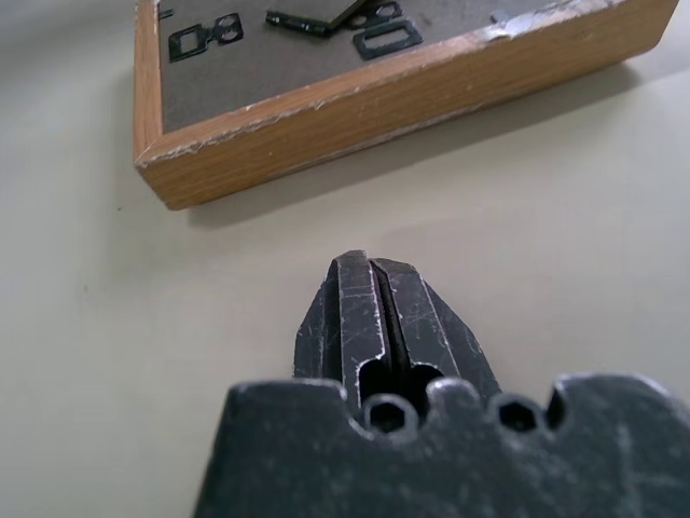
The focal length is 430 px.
### What's the camera depth reading for point (100, 195)?
A: 155 millimetres
B: 71 millimetres
A

### If you measured from the camera, would point (159, 476) or point (240, 188) be closer?
A: point (240, 188)
B: point (159, 476)
B

### Give me the range from the camera to point (532, 305).
A: 22 millimetres
B: 103 millimetres
C: 10 millimetres
D: 48 millimetres
B

### i need the depth for point (494, 140)
A: 232 millimetres
B: 138 millimetres
C: 388 millimetres
B

### What distance is point (94, 180) from the camera at?
A: 161 millimetres
B: 232 millimetres
C: 111 millimetres
A

### Give me the direct distance from point (100, 195) to point (133, 383).
A: 36 millimetres
B: 79 millimetres
B

